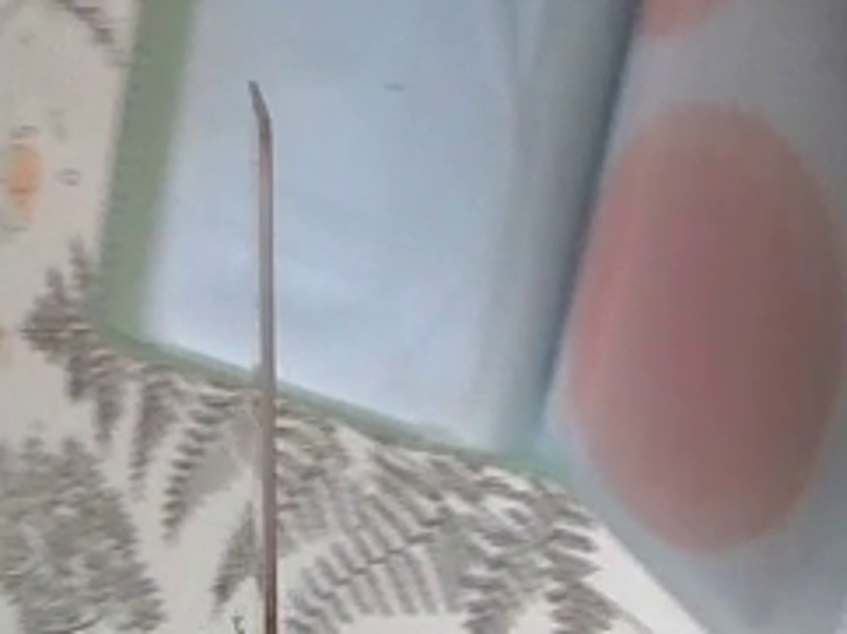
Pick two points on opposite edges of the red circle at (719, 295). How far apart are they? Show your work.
True size ≈ 5.3 cm
Opposite edges: (663, 539), (760, 119)
Size in pixels = √((760 − 663)² + (539 − 119)²) = 431 px
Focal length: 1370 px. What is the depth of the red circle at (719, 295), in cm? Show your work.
Depth = focal length × true size ÷ size in pixels = 1370 × 5.3 ÷ 431 = 16.8 cm
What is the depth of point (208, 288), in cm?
21.4
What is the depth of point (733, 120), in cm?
16.2
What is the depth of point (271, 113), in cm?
20.5
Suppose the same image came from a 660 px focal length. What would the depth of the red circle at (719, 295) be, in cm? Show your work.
Depth = focal length × true size ÷ size in pixels = 660 × 5.3 ÷ 431 = 8.1 cm
